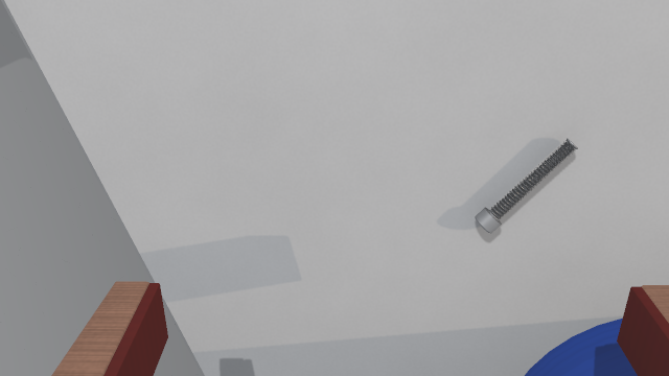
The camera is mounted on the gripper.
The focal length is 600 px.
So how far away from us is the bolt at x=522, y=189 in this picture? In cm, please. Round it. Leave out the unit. 16
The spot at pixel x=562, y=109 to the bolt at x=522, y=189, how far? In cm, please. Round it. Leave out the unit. 2
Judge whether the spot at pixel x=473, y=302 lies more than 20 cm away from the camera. No.
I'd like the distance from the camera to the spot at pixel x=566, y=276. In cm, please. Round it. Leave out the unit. 17
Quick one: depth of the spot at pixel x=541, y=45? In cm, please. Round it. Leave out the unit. 15
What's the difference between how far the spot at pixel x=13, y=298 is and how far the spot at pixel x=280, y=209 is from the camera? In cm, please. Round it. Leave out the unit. 38
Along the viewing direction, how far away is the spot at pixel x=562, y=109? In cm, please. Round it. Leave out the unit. 15
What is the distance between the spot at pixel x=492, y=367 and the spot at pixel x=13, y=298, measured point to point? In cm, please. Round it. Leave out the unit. 51
